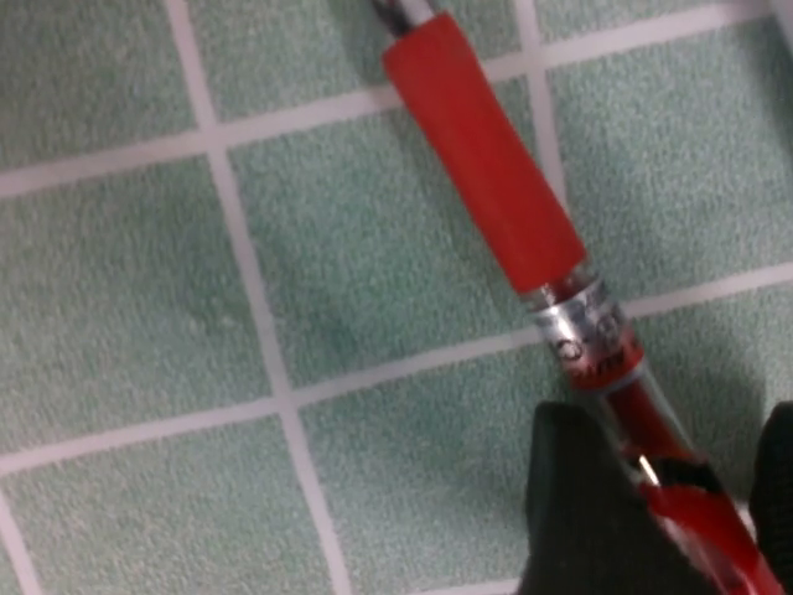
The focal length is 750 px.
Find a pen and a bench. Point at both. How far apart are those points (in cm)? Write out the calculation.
Pen: pixel (495, 186), depth: about 9.8 cm
Bench: pixel (148, 311), depth: about 10.5 cm
Offset in the image plane: about 5.0 cm
Depth offset = 10.5 - 9.8 = 0.7 cm
Total distance = sqrt(offset in the image plane^2 + depth offset^2) = sqrt(5.0^2 + 0.7^2) = 5.0 cm
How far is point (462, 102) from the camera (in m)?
0.096
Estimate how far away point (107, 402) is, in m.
0.107
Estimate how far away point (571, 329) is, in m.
0.103
